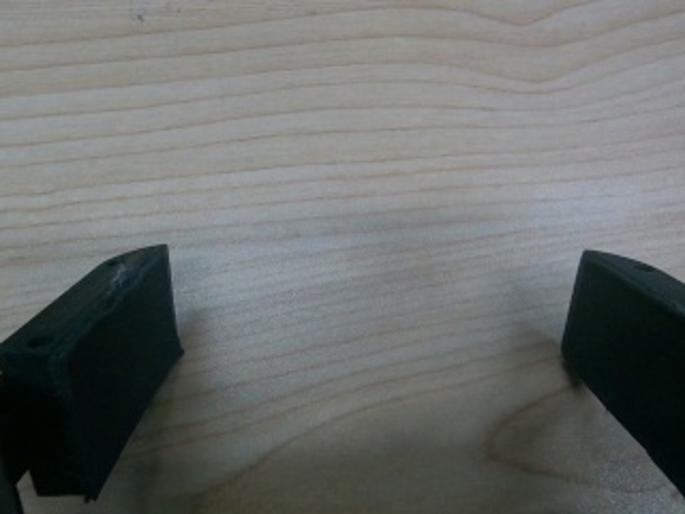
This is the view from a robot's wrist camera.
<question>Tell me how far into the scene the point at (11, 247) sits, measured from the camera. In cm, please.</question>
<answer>11</answer>
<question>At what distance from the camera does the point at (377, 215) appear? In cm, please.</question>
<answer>11</answer>
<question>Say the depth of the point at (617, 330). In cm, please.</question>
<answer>8</answer>
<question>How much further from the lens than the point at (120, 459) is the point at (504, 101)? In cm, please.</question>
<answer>4</answer>
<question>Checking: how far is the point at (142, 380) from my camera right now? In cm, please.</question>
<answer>8</answer>
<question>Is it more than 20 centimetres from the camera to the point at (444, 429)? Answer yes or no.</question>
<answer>No</answer>
